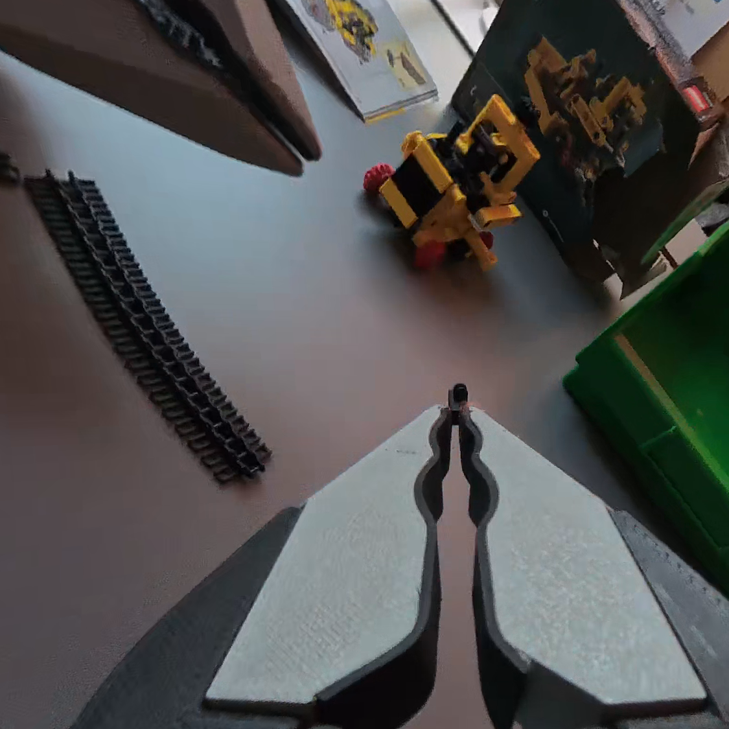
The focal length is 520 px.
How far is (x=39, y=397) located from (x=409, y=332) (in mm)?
151

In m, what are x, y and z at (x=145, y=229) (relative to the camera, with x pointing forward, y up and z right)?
(0.226, 0.046, -0.077)

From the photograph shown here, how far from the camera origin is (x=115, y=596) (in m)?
0.149

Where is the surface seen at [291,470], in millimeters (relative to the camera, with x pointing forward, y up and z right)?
(194, -41, -25)

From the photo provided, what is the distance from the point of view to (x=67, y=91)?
0.246 metres

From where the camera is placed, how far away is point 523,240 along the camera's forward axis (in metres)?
0.372

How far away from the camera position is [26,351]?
0.589 feet

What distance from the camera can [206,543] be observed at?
16.7 cm

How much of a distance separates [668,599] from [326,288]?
0.208 m

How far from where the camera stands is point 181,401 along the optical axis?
0.190m

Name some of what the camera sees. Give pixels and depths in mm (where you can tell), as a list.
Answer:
- small black link (458, 393)
- yellow bulldozer model (456, 186): 270 mm
- set box (584, 109): 343 mm
- worktop (341, 324): 246 mm
- black track chain (183, 32)
- finished track strip (146, 328): 201 mm

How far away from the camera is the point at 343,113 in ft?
1.112

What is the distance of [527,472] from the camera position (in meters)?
0.100
